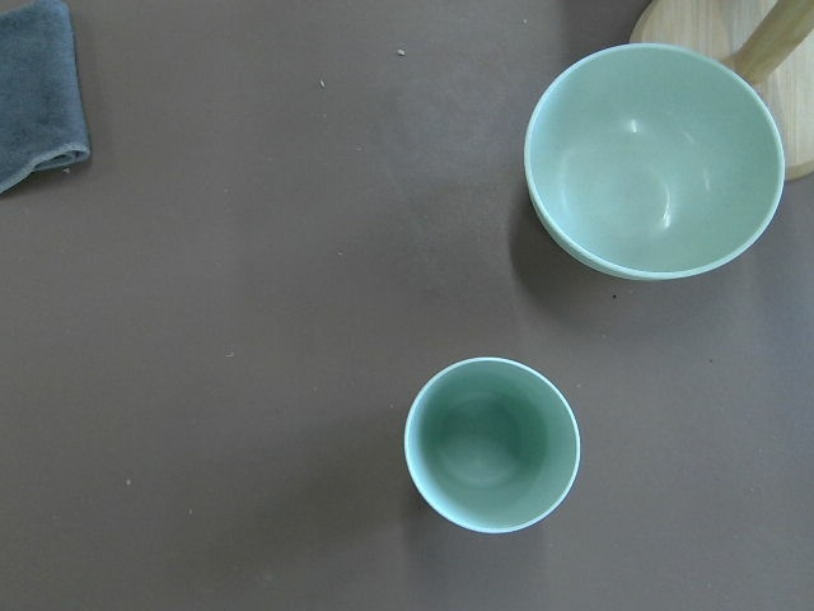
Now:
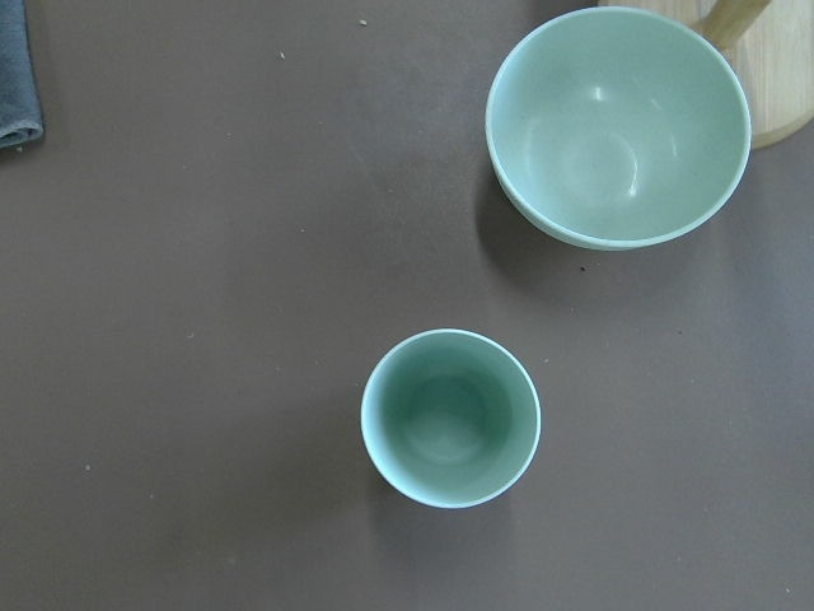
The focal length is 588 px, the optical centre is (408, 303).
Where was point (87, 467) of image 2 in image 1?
[127, 482]
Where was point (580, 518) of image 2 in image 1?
[611, 543]
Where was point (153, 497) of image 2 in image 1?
[191, 512]
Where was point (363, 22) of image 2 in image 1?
[401, 52]
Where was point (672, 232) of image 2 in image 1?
[707, 264]
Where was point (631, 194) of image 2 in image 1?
[664, 225]
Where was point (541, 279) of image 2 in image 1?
[573, 306]
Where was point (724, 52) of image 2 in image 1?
[756, 86]
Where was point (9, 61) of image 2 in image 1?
[59, 86]
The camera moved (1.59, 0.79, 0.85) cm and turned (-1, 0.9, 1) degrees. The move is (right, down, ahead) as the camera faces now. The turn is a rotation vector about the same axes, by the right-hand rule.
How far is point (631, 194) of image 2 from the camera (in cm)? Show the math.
Same point in image 1: (664, 225)
Lens distortion: small
With the camera's turn undone = (664, 225) rotated by (1, -0.9, -1) degrees = (652, 211)
Disparity in x = 652 - 631 = 21 px
Pixels from centre = 652 - 408 = 244 px
Depth = (focal length * move right - pixels from centre * move ahead) / disparity = (588 * 1.59 - 244 * 0.85) / 21 = (934.92 - 207.4) / 21 = 727.52 / 21 = 34.6 cm
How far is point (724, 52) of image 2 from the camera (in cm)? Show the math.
Same point in image 1: (756, 86)
Lens distortion: small
With the camera's turn undone = (756, 86) rotated by (1, -0.9, -1) degrees = (742, 70)
Disparity in x = 742 - 724 = 18 px
Pixels from centre = 742 - 408 = 334 px
Depth = (focal length * move right - pixels from centre * move ahead) / disparity = (588 * 1.59 - 334 * 0.85) / 18 = (934.92 - 283.9) / 18 = 651.02 / 18 = 36.2 cm
